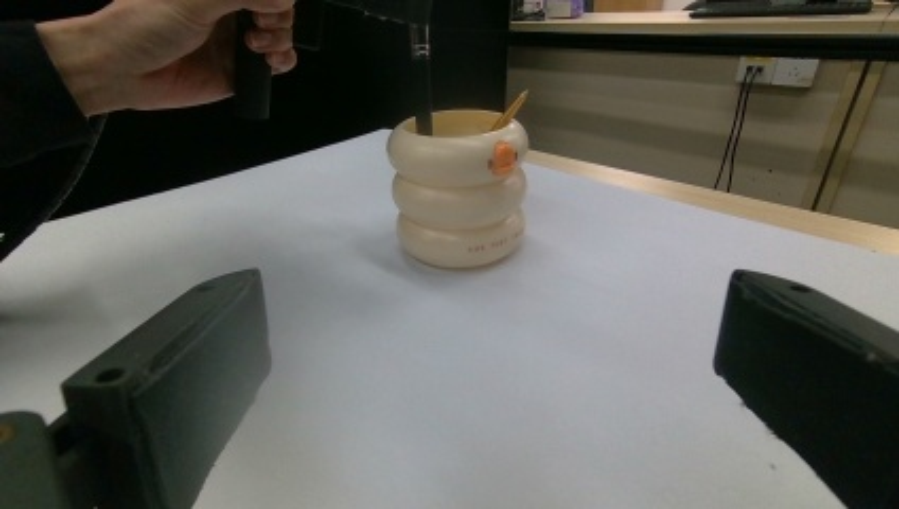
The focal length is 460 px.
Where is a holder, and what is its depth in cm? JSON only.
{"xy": [459, 191], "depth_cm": 31.3}
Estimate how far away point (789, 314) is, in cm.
7.1
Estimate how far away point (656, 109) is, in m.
1.433
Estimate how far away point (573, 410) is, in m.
0.227
